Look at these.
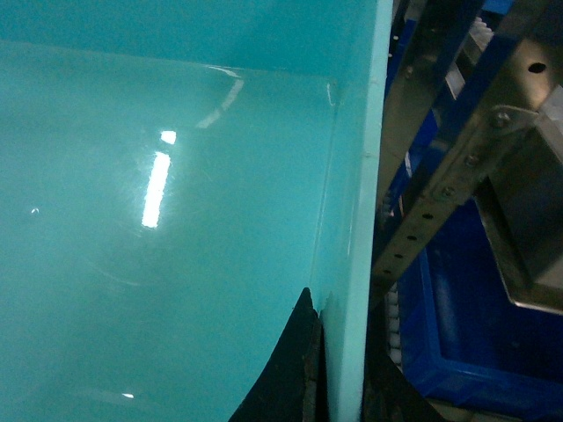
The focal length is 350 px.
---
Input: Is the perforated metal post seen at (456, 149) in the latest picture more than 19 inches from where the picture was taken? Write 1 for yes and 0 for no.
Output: 0
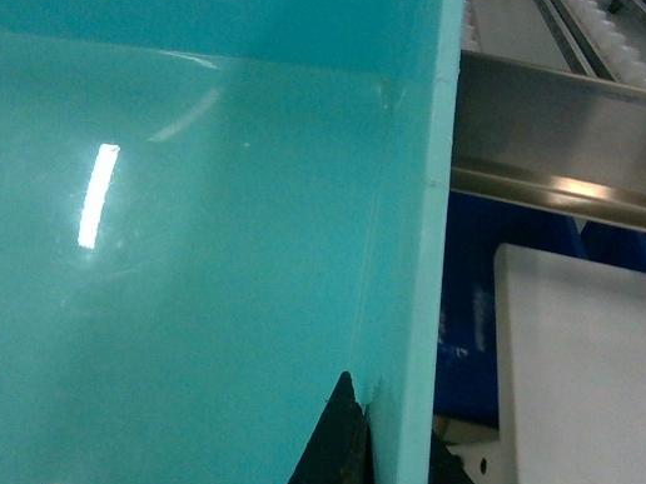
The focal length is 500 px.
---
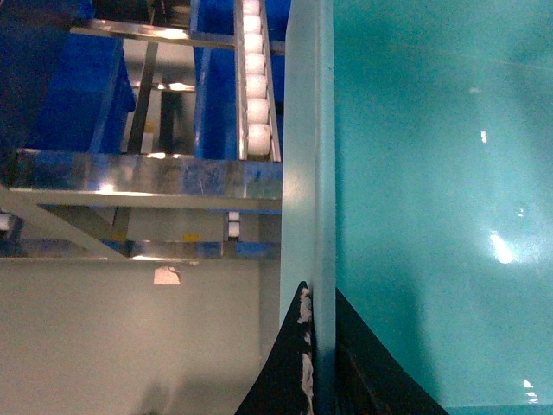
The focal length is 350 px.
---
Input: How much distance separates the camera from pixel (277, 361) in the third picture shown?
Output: 2.6 inches.
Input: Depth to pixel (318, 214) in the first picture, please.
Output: 6.8 inches.
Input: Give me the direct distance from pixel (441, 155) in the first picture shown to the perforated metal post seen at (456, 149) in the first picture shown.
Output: 0.7 inches.
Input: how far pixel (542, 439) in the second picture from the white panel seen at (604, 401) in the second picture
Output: 2.4 inches.
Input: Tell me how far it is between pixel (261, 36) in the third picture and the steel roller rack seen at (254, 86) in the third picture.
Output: 3.4 inches.
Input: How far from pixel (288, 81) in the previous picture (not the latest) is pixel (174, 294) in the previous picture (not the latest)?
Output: 3.7 inches.
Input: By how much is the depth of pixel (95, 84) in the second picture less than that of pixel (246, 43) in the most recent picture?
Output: 7.8 inches.
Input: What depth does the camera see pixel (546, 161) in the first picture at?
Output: 11.8 inches.
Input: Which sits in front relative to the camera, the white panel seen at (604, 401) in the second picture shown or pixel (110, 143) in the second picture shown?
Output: Pixel (110, 143) in the second picture shown.
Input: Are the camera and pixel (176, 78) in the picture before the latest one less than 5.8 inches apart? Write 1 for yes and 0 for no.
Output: 0
